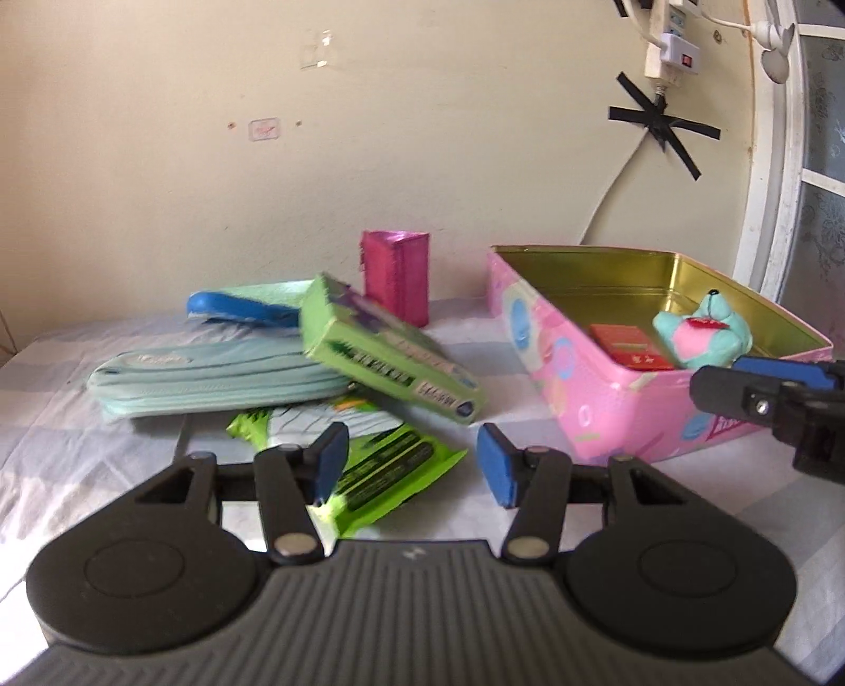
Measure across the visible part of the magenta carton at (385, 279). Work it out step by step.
Actual size: about 6.8 cm
Edge pixels: (363, 279), (428, 279)
Size in pixels = 428 - 363 = 65 px
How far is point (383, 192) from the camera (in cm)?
41.8
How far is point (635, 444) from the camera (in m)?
0.209
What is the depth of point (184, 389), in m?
0.234
